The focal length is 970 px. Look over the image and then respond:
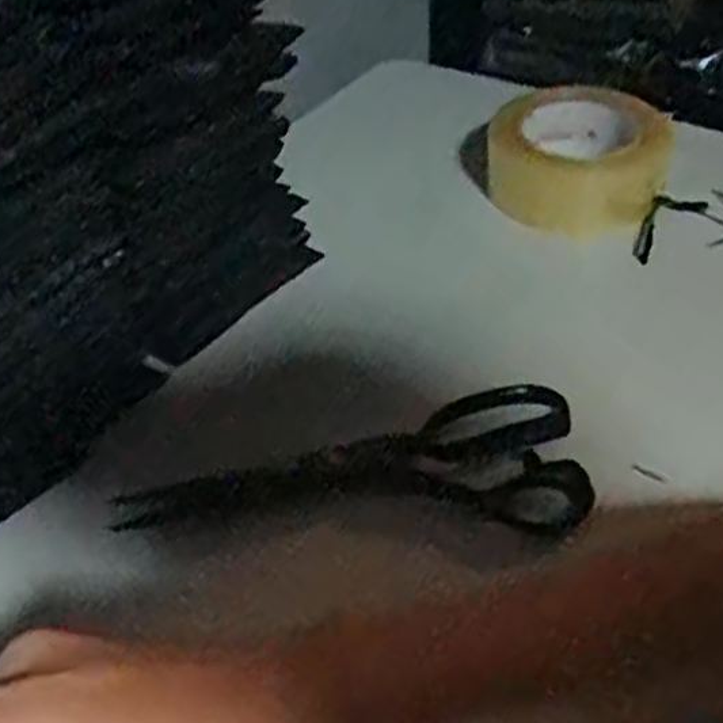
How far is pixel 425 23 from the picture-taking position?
3.046 feet

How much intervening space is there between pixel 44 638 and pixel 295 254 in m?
0.382

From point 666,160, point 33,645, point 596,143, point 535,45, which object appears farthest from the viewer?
point 535,45

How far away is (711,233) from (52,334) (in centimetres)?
42.2

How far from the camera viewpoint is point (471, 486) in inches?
19.06

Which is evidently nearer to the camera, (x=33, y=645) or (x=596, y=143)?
(x=33, y=645)

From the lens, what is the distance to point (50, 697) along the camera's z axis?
24.5 centimetres

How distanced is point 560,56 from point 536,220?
41.3 cm

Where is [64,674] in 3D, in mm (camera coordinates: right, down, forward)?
(-76, 80, 248)

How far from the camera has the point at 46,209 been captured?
464 mm

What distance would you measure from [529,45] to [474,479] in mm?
703

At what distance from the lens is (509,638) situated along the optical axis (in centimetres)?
43.9

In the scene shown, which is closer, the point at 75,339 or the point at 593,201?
the point at 75,339

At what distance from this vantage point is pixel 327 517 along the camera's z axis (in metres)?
0.483

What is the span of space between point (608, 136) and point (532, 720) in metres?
0.437

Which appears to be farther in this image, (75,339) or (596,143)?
(596,143)

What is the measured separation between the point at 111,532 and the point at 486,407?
8.16 inches

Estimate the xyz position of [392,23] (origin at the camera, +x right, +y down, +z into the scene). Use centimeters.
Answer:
(3.0, -32.8, 94.6)

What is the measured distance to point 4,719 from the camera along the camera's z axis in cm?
24.1

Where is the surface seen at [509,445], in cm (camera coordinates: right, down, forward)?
(7.7, 4.4, 50.6)

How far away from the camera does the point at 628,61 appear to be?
914mm

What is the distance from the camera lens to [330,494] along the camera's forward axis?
1.588 ft

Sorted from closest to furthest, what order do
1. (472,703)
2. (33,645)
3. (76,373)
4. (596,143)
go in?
(33,645) → (472,703) → (76,373) → (596,143)
